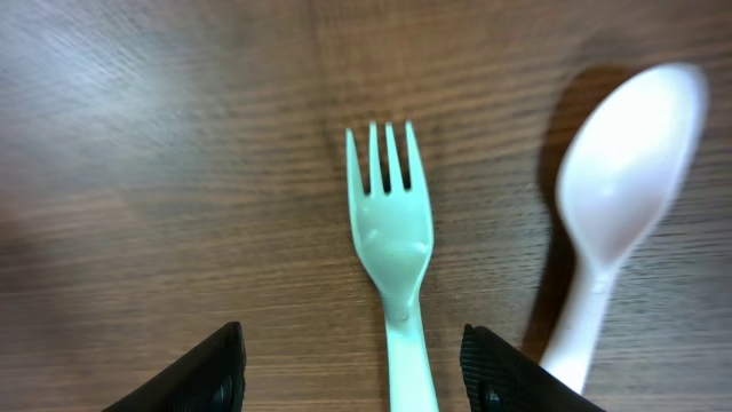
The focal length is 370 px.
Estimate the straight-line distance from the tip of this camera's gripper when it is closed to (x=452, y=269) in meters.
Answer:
0.047

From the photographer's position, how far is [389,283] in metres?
0.124

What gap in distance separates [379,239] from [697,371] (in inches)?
5.28

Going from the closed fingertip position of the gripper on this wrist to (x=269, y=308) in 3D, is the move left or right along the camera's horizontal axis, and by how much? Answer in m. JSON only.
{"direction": "left", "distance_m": 0.035}

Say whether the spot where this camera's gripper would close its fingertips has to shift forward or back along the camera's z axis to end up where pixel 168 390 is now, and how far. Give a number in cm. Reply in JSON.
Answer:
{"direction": "back", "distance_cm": 3.5}

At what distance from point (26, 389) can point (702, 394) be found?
28.2 centimetres

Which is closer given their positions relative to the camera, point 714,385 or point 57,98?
point 57,98

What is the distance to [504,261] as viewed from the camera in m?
0.126

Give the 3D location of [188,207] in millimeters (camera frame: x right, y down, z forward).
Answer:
(-59, 1, 125)

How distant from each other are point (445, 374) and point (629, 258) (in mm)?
79

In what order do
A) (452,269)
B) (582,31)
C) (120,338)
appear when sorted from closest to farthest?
(582,31)
(452,269)
(120,338)

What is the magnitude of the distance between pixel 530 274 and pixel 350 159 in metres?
0.073

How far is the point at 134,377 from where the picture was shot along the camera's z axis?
0.516ft

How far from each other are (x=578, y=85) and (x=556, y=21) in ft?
0.061

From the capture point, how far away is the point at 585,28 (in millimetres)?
98

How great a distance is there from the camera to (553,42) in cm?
10.0

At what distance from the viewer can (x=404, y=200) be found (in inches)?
4.56

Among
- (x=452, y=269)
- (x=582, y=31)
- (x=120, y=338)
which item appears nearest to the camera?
(x=582, y=31)

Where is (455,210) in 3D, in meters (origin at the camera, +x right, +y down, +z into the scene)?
(0.030, 0.002, 0.120)

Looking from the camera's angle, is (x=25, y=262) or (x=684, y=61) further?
(x=25, y=262)

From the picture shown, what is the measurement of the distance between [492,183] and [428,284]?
0.137ft

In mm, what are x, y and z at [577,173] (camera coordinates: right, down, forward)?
(60, -9, 103)

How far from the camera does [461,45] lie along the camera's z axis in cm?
10.1

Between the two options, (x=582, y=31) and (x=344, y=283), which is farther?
(x=344, y=283)

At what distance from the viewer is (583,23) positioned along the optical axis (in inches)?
3.84

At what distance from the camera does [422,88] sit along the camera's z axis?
0.106 meters

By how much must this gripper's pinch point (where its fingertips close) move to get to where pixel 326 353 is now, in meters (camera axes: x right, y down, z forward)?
(-0.014, 0.024, 0.051)
